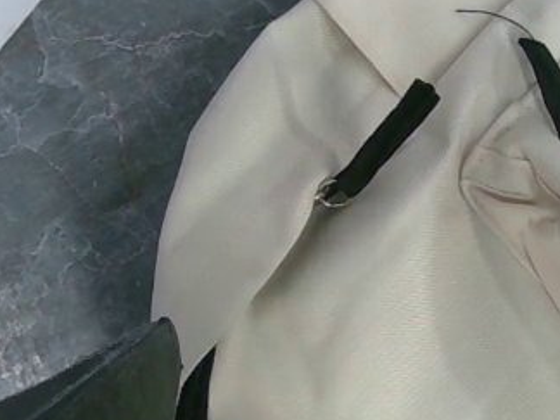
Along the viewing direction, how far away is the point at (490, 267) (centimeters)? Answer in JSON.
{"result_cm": 24.1}
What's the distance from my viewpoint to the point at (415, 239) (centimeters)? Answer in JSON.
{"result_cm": 23.9}
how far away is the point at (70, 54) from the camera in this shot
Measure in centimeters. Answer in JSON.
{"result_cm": 28.4}
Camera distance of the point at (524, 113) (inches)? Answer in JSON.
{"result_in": 9.4}
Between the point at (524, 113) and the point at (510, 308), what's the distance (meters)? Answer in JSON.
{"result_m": 0.065}
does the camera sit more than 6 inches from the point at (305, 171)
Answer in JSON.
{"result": true}
